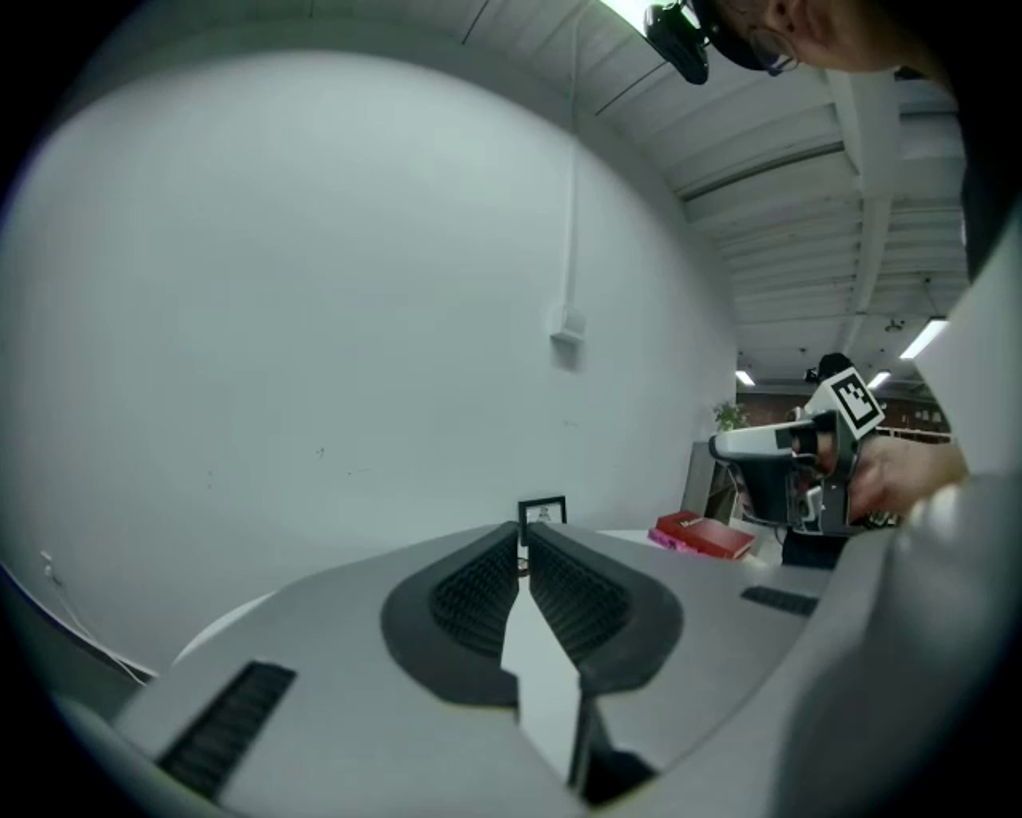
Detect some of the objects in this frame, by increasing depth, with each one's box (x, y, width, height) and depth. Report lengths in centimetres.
red box: [656, 511, 99, 48], 50.0 cm
white wall outlet box: [549, 304, 37, 41], 58.6 cm
green potted plant: [714, 401, 35, 30], 109.9 cm

